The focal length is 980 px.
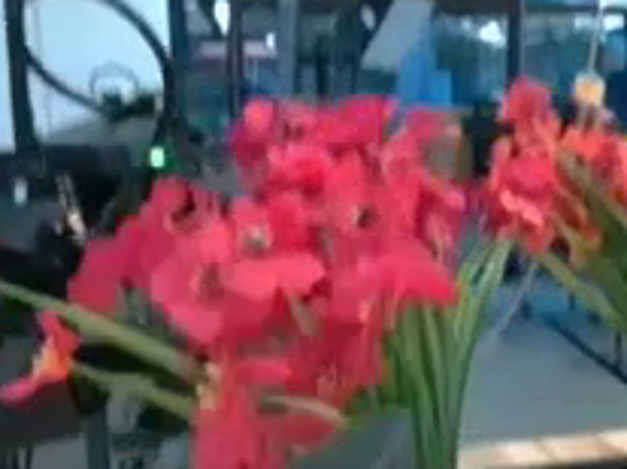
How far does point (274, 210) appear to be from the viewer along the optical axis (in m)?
0.35

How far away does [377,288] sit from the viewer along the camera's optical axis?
0.33 m

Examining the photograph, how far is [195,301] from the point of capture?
0.34 m

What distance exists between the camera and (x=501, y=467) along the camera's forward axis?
0.86 m

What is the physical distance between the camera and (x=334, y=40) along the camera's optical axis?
163.77 inches

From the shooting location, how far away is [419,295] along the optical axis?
34.1 cm

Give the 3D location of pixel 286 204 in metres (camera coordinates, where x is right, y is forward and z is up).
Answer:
(-0.007, 0.352, 0.010)

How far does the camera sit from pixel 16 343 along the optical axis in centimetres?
53.6

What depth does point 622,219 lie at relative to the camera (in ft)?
1.73

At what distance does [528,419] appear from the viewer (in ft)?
11.10
